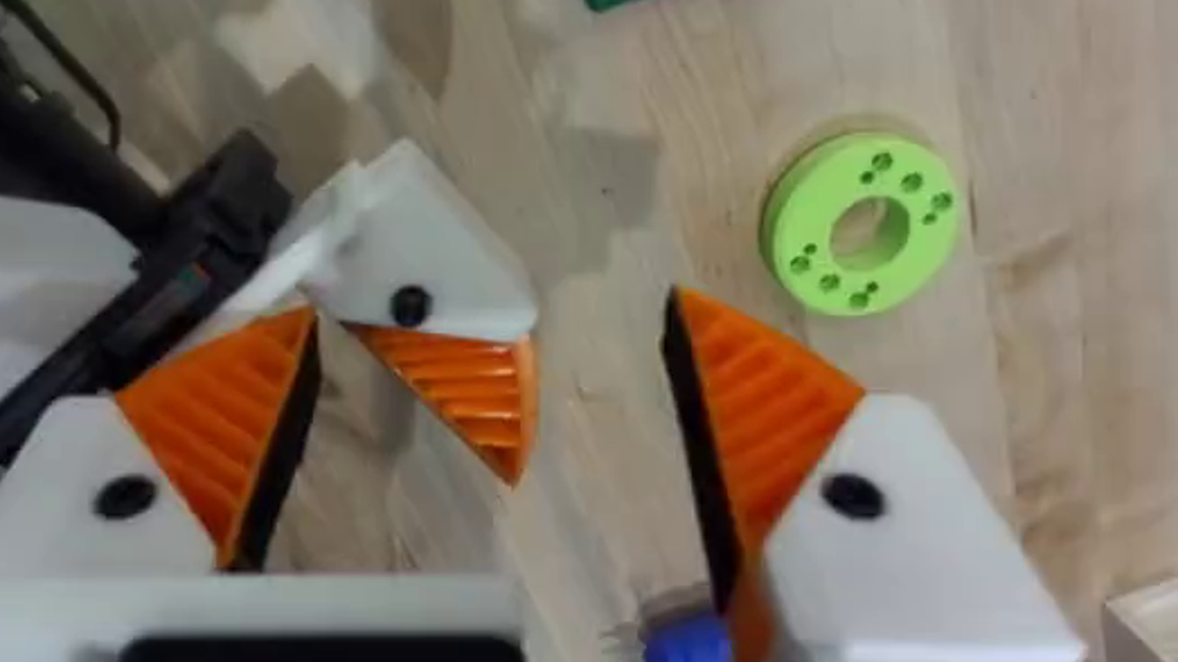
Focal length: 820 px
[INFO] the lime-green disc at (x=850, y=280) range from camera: 15.3 in
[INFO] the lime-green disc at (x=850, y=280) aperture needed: 3.4 in
